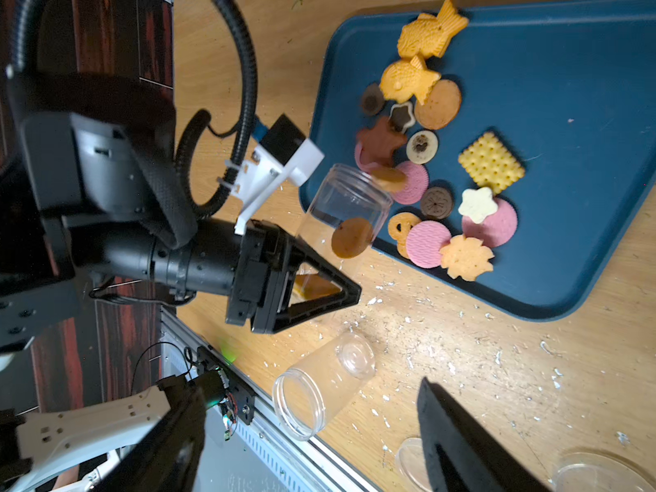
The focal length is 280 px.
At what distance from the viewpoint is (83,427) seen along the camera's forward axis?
32.4 centimetres

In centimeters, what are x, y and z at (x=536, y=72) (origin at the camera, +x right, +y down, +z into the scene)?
(16.5, -13.0, 23.1)

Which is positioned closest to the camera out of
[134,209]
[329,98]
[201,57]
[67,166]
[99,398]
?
[67,166]

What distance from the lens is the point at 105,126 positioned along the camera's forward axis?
0.398 ft

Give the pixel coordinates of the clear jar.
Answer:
(343, 203)

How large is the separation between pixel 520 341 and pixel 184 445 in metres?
0.280

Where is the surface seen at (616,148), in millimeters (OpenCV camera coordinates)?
(205, -65, 211)

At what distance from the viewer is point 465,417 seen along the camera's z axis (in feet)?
0.266

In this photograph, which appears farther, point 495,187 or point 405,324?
point 405,324

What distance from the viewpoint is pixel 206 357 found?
590mm

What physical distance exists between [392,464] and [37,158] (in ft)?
1.422

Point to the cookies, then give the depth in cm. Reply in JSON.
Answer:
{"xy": [442, 203], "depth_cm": 27.6}

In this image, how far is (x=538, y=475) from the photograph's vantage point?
0.264 m

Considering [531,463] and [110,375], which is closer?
[531,463]

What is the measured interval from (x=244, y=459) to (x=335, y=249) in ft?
1.831

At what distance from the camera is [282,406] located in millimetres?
294

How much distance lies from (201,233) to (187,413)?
0.402ft

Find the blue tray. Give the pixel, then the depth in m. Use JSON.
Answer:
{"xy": [592, 106], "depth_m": 0.216}

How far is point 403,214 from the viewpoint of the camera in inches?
11.82

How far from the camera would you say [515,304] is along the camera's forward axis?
256 millimetres
